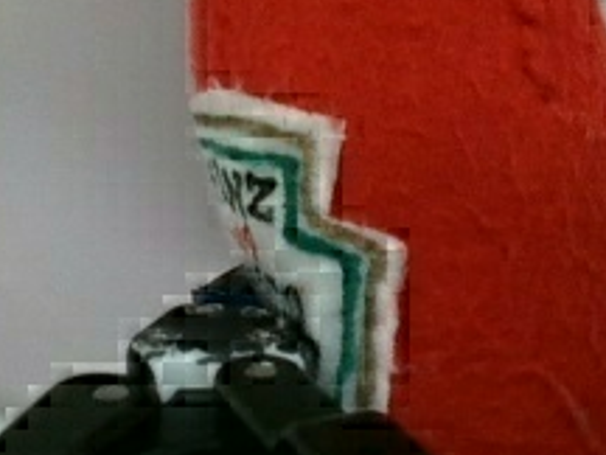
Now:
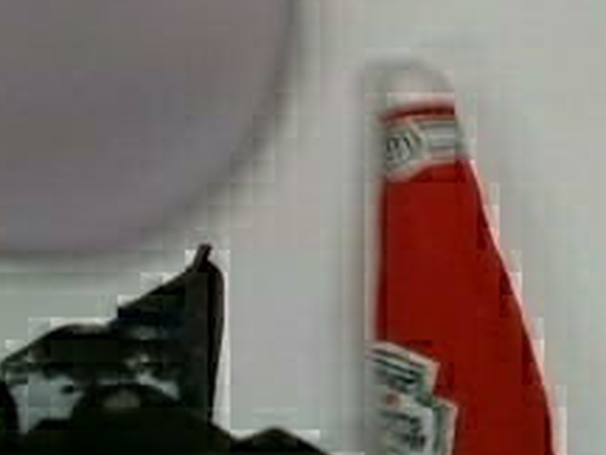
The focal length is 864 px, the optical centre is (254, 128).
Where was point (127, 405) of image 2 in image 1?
on the gripper
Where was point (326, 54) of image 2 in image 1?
out of view
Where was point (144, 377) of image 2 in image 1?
on the gripper
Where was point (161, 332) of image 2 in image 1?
on the gripper
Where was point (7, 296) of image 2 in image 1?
out of view
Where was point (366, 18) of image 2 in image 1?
out of view
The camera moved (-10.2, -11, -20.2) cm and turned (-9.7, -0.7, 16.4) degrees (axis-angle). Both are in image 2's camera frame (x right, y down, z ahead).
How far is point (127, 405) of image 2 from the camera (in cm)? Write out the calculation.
Same point in image 1: it moves with the camera, so can't triangulate
Depth ≈ 9.8 cm
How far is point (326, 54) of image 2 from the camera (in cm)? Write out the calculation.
Same point in image 1: out of view, so can't triangulate
Depth ≈ 39.4 cm
